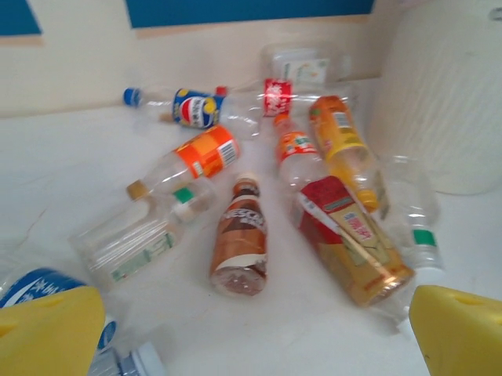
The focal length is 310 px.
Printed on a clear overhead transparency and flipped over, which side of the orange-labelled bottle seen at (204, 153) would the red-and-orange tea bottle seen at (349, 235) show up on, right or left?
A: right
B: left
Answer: B
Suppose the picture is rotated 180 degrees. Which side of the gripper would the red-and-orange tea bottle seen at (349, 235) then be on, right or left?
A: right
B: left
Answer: B
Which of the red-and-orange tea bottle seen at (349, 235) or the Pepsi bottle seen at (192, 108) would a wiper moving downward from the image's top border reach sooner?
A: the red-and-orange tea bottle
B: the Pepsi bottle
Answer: B
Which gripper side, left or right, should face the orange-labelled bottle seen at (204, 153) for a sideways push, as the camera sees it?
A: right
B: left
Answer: B
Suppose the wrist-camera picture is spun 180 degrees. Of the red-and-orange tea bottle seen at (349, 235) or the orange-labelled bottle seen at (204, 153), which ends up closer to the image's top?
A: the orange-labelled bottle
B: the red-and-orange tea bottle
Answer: B
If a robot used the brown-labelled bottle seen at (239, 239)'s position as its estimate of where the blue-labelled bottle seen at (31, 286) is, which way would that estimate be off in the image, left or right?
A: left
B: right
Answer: B
